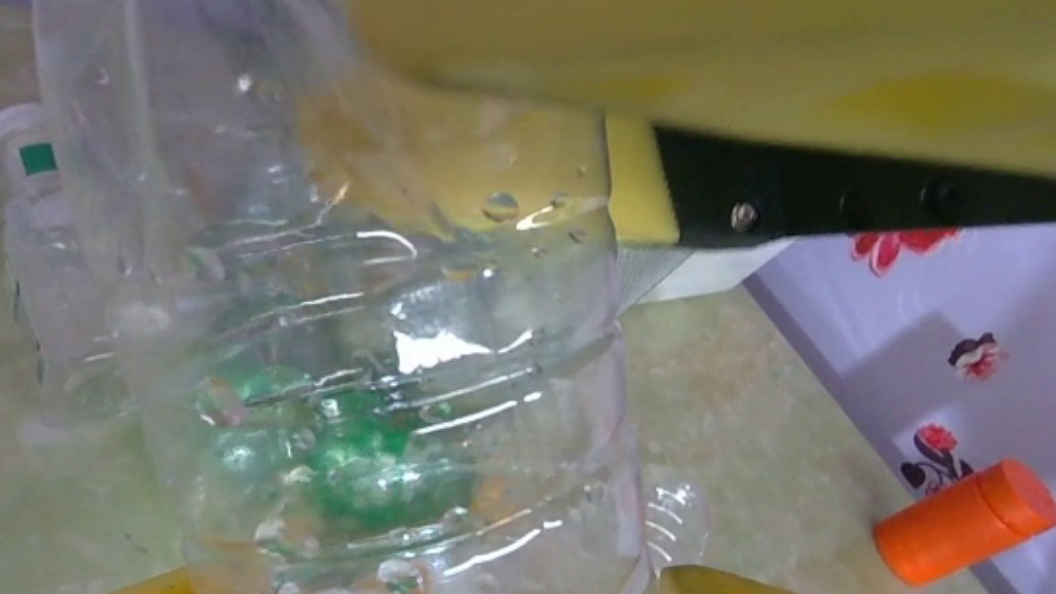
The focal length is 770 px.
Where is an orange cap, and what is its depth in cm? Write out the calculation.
Location: (998, 507)
Opposite edges: (886, 561), (1042, 486)
Size in the image = sqrt((1042 - 886)**2 + (561 - 486)**2) = 173 px
Physical size ~ 11.6 cm
Depth = focal length * physical size / size in the image = 770 * 11.6 / 173 = 51.6 cm
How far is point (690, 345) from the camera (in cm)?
63.1
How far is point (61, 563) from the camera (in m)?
0.30
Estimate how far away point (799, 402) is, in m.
0.66
